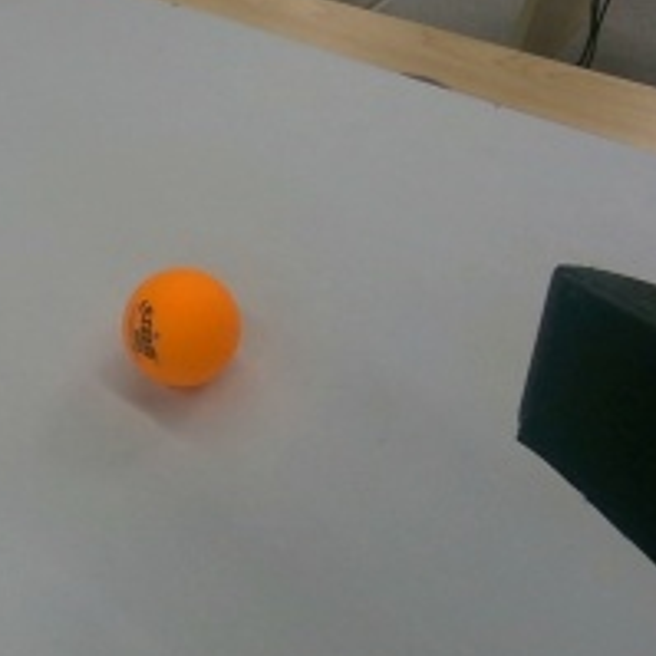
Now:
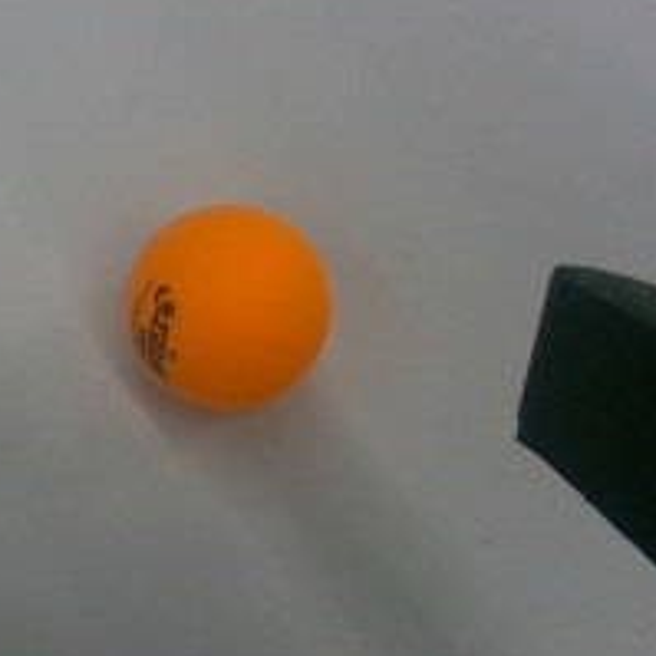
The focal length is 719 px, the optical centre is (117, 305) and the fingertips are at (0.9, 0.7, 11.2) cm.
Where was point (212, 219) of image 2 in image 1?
[170, 271]
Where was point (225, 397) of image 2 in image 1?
[191, 371]
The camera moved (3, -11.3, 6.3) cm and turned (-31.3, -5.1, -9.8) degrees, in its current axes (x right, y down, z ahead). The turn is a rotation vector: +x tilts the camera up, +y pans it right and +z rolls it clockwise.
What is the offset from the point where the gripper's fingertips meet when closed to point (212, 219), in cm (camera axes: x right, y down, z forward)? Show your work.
In image 1: (170, 271)
Lens distortion: small
Corrected for the turn = (170, 271) rotated by (31.3, 5.1, 9.8) degrees = (299, -162)
Parallax in y = -162 − 219 = -381 px
Pixels from centre = -162 − 305 = -467 px
Depth = (focal length × move down − pixels from centre × move ahead) / parallax = (719 × (-11.3) − (-467) × 6.3) / (-381) = (-8124.7 − (-2942.1)) / (-381) = -5182.6 / (-381) = 13.6 cm
Right of the camera = (x − centre x) × depth / focal length = (212 − 117) × 13.6 / 719 = 1.8 cm
Down from the camera = (y − centre y) × depth / focal length = (219 − 305) × 13.6 / 719 = -1.6 cm
From the fingertips = (right, down, depth) − fingertips = (1.8, -1.6, 13.6) − (0.9, 0.7, 11.2) = (0.9, -2.3, 2.4) cm
Would closing now pinch that exact spot? no
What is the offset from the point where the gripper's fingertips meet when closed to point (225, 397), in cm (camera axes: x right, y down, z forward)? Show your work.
In image 1: (191, 371)
Lens distortion: small
Corrected for the turn = (191, 371) rotated by (31.3, 5.1, 9.8) degrees = (292, -26)
Parallax in y = -26 − 397 = -423 px
Pixels from centre = -26 − 305 = -331 px
Depth = (focal length × move down − pixels from centre × move ahead) / parallax = (719 × (-11.3) − (-331) × 6.3) / (-423) = (-8124.7 − (-2085.3)) / (-423) = -6039.4 / (-423) = 14.3 cm
Right of the camera = (x − centre x) × depth / focal length = (225 − 117) × 14.3 / 719 = 2.1 cm
Down from the camera = (y − centre y) × depth / focal length = (397 − 305) × 14.3 / 719 = 1.8 cm
From the fingertips = (right, down, depth) − fingertips = (2.1, 1.8, 14.3) − (0.9, 0.7, 11.2) = (1.2, 1.1, 3.1) cm
Would closing now pinch that exact spot? no
